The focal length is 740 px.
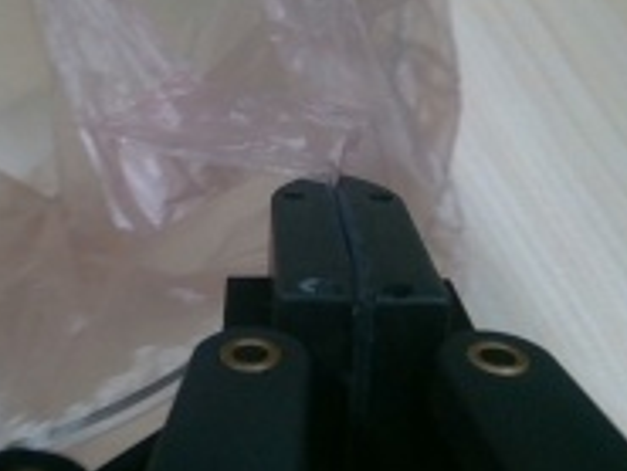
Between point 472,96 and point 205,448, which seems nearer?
point 205,448

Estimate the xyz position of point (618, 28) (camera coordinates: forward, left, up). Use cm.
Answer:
(32.1, -13.1, 9.0)

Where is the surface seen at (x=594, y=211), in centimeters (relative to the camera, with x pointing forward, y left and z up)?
(29.4, -10.8, 1.0)

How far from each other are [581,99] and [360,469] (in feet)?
0.865

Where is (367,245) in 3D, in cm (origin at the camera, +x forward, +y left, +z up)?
(9.0, -0.6, -0.1)

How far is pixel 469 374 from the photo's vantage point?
0.070 meters

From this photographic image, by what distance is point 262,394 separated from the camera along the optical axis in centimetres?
6.6

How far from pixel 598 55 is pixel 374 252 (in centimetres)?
26.7

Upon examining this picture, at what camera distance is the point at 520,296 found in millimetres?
280

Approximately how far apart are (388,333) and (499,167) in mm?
230

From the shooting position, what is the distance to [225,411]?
63 mm

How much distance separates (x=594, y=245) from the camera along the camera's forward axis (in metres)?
0.289

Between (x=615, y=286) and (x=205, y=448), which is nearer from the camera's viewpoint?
(x=205, y=448)

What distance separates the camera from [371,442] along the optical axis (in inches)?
3.14

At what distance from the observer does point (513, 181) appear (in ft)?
0.966

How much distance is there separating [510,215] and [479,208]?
12 mm

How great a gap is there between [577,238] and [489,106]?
0.062 metres

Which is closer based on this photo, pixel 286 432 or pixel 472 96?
pixel 286 432

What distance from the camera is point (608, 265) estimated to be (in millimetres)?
287

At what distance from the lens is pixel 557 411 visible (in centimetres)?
6.5
